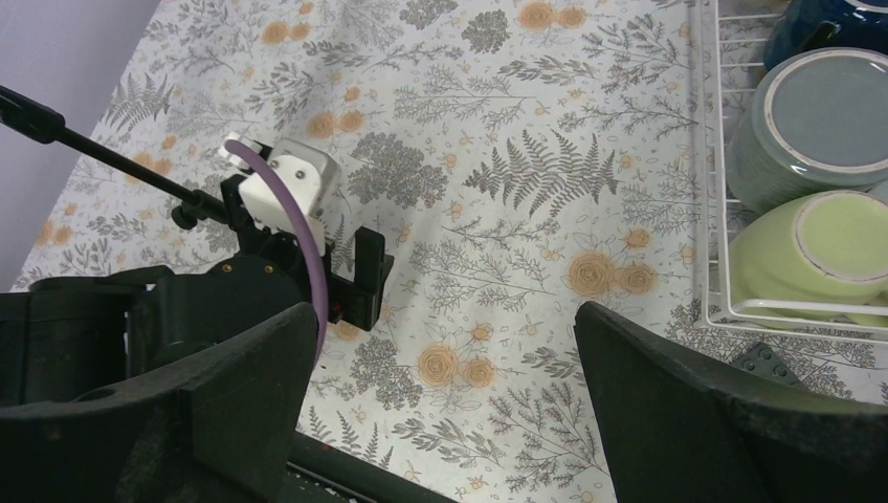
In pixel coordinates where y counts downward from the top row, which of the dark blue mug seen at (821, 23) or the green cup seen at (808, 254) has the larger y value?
The green cup
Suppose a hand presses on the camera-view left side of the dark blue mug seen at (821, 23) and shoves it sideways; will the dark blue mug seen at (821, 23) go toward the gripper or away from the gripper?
Away from the gripper
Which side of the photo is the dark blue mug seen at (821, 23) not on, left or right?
Left
